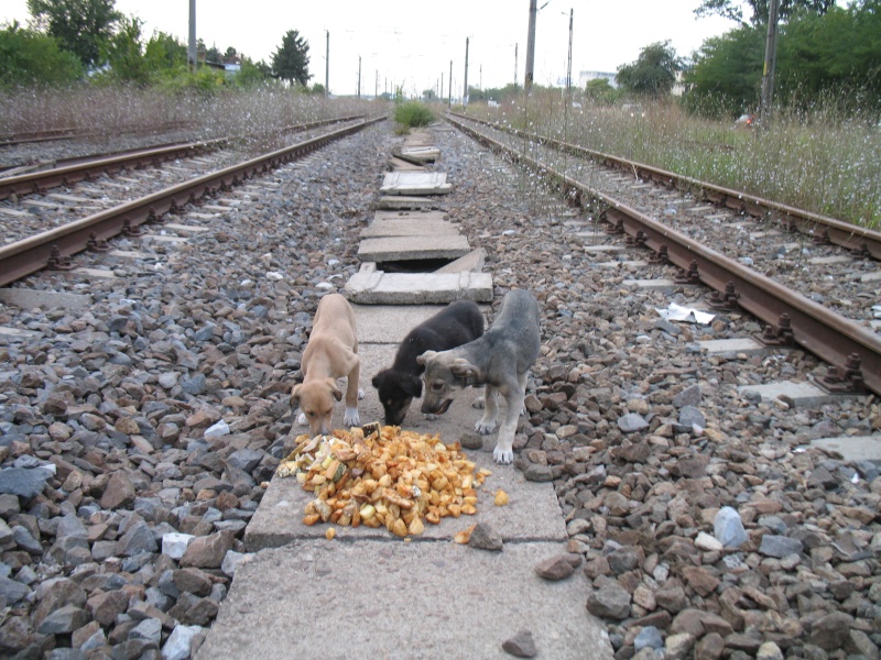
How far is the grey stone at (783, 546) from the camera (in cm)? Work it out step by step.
Endpoints: (759, 543), (802, 551)
Physical span ≈ 15.9 cm
Span in pixels = √((802 − 759)² + (551 − 543)²) = 44 px
Focal length ≈ 730 px
Depth = focal length × physical span ÷ span in pixels = 730 × 15.9 ÷ 44 = 263.8 cm
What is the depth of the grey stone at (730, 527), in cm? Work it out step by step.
Endpoints: (729, 506), (729, 548)
Physical span ≈ 16.2 cm
Span in pixels = 548 − 506 = 42 px
Depth = focal length × physical span ÷ span in pixels = 730 × 16.2 ÷ 42 = 281.6 cm
